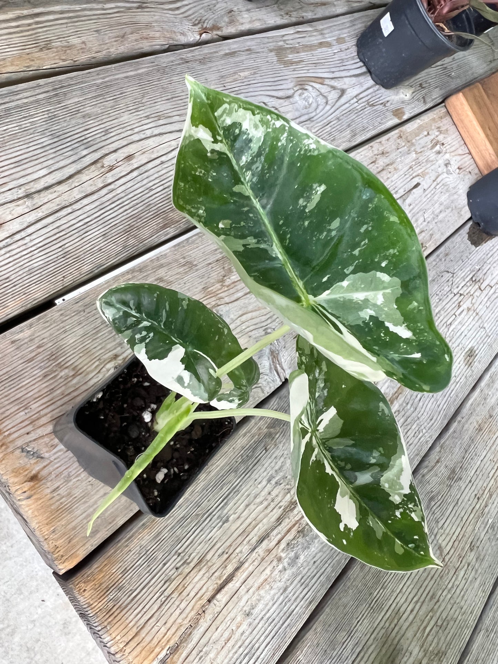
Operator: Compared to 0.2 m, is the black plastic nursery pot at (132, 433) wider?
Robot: No.
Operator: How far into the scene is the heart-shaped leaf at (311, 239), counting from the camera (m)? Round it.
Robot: 0.26 m.
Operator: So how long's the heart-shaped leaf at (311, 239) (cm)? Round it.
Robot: 17 cm.
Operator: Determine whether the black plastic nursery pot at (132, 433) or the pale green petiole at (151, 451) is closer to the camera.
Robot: The pale green petiole.
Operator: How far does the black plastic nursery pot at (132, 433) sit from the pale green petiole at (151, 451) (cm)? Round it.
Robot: 8 cm.
